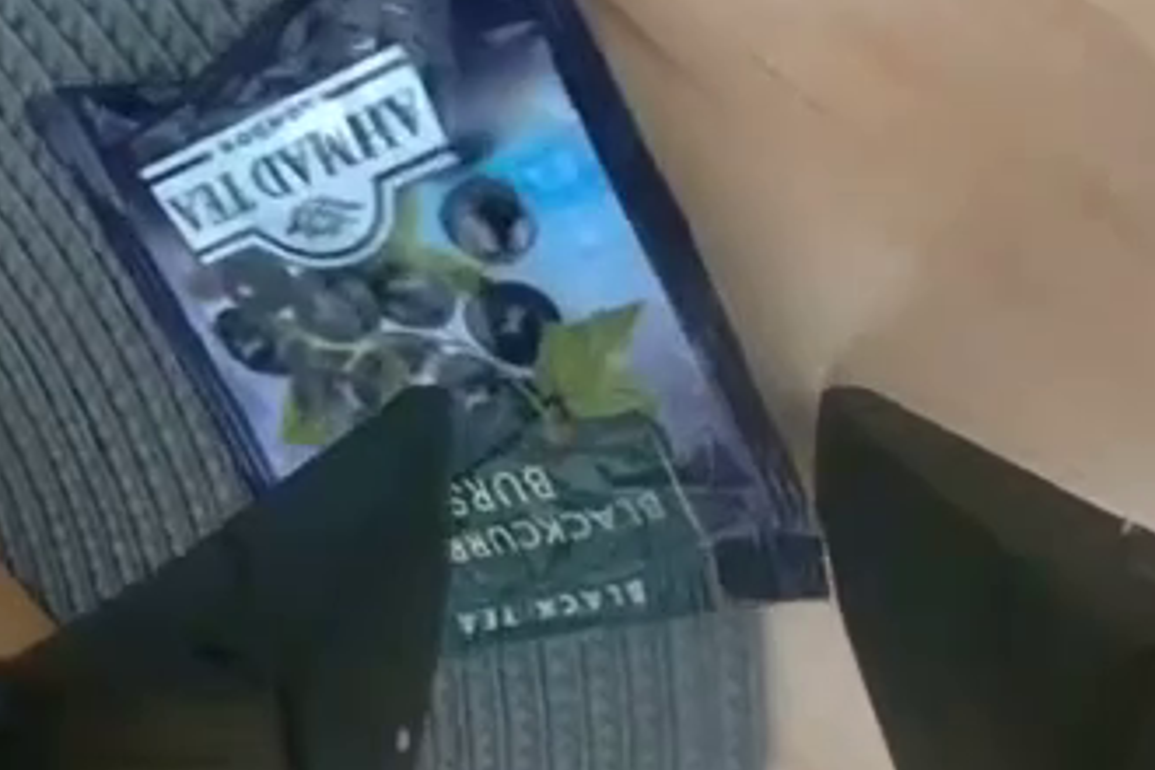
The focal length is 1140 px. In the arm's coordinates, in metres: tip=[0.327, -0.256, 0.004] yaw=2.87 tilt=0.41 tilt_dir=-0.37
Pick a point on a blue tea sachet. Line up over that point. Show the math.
Blue tea sachet: pixel (418, 271)
Spot straight below the gripper: (648, 434)
Error right in the image ≈ -0.022 m
Error up in the image ≈ 0.016 m
Image right, in the arm's axes = (cos(yaw), sin(yaw)) = (cos(2.87), sin(2.87)) = (-0.963, 0.268)
Image up, in the arm's axes = (-sin(yaw), cos(yaw)) = (-0.268, -0.963)
Move = error right * image right + error up * image up = -0.022 * (-0.963, 0.268) + 0.016 * (-0.268, -0.963) = (0.017, -0.021) m
Goal = tip + move = (0.327, -0.256) + (0.017, -0.021) = (0.344, -0.277) m
Distance to move = sqrt(0.017^2 + (-0.021)^2) = 0.027 m
Lined up before the move (within 0.02 m)? 0.027 >= 0.02, so no
